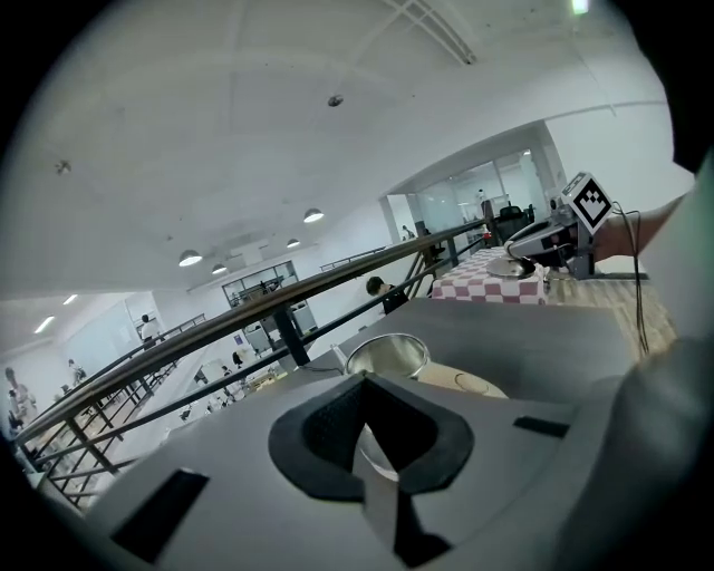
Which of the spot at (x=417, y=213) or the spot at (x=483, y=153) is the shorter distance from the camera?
The spot at (x=483, y=153)
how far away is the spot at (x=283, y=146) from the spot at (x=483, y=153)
3.76 m
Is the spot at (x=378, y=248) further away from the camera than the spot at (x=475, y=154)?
Yes
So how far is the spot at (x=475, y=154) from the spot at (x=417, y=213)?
2.55 m
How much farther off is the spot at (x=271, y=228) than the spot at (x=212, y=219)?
2.16 m
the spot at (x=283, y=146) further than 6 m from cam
No
